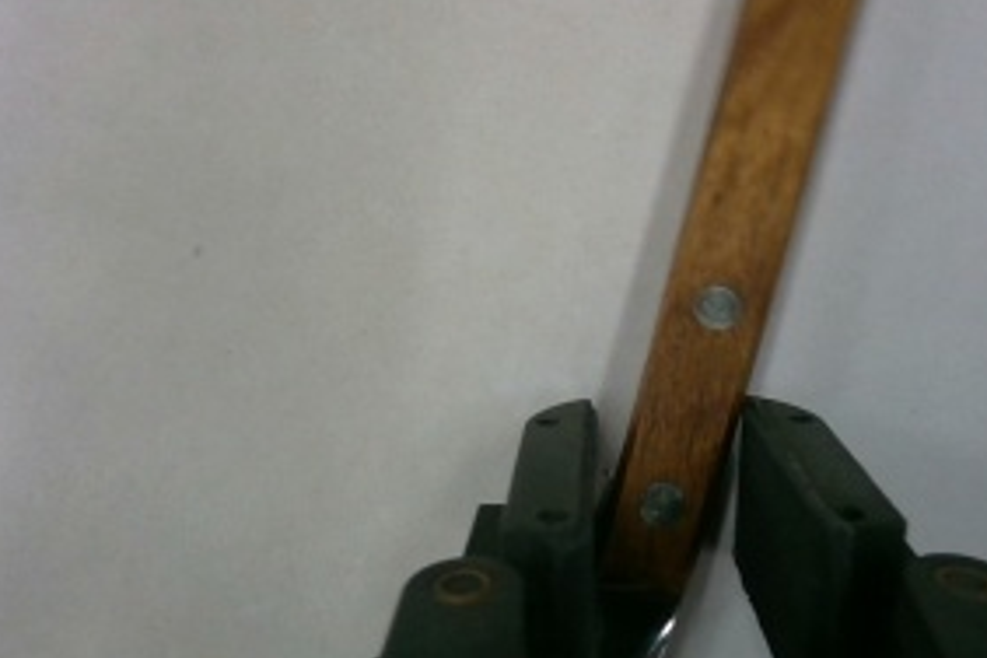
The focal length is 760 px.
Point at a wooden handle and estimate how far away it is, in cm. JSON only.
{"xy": [771, 57], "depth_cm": 9.8}
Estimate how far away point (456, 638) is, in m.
0.060
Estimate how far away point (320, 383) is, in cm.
11.2
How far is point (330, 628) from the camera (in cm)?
11.1
